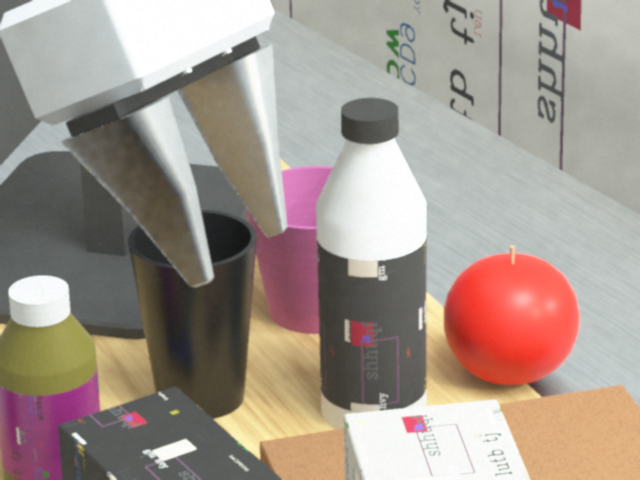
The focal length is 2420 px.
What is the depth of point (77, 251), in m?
1.487
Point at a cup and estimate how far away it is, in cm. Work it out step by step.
Position in the image: (200, 317)
Opposite edges: (140, 308), (250, 317)
Size in the image = √((250 − 140)² + (317 − 308)²) = 110 px
True size ≈ 6.0 cm
Distance = focal length × true size ÷ size in the image = 2420 × 6.0 ÷ 110 = 132.0 cm
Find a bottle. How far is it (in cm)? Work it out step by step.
Position in the image: (371, 271)
Opposite edges: (317, 263), (425, 262)
Size in the image = √((425 − 317)² + (263 − 262)²) = 108 px
True size ≈ 5.7 cm
Distance = focal length × true size ÷ size in the image = 2420 × 5.7 ÷ 108 = 127.7 cm
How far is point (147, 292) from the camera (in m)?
1.292
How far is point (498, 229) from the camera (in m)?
1.528
